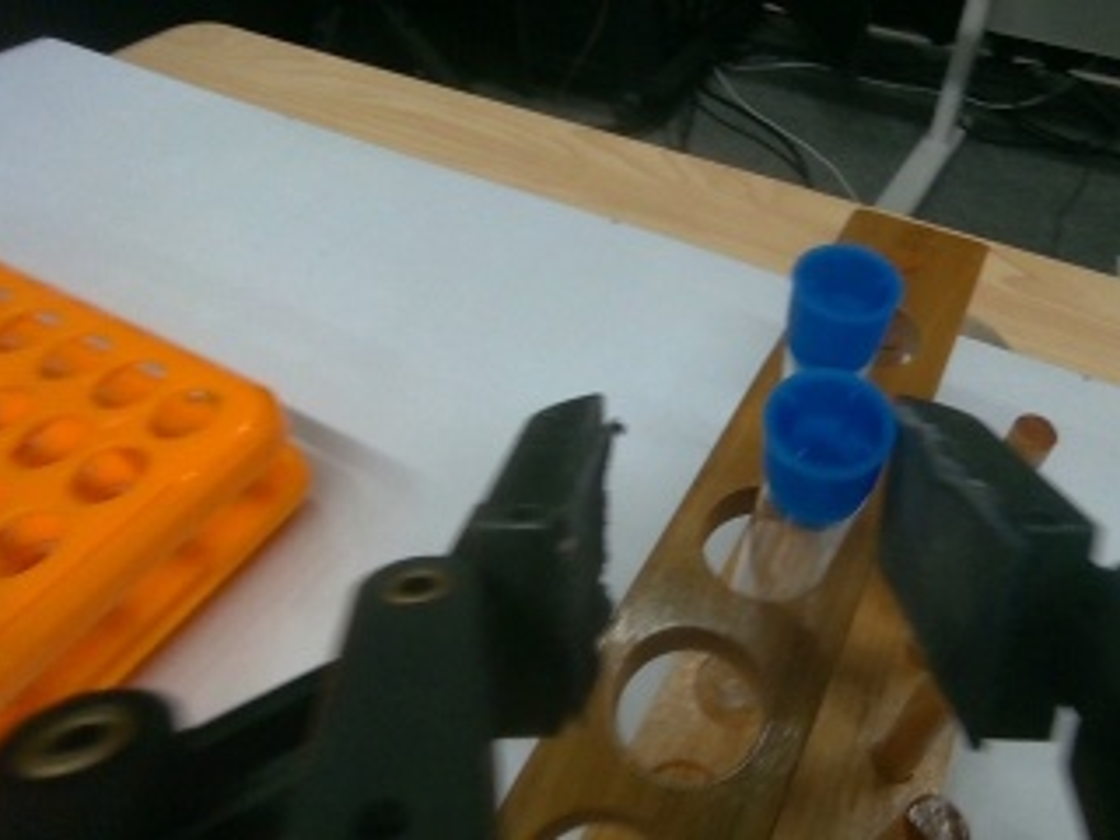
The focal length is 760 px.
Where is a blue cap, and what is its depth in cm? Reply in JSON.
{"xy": [827, 414], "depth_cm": 8.5}
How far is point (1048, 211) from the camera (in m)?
1.441
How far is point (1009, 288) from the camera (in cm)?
34.1
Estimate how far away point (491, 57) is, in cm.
144.7
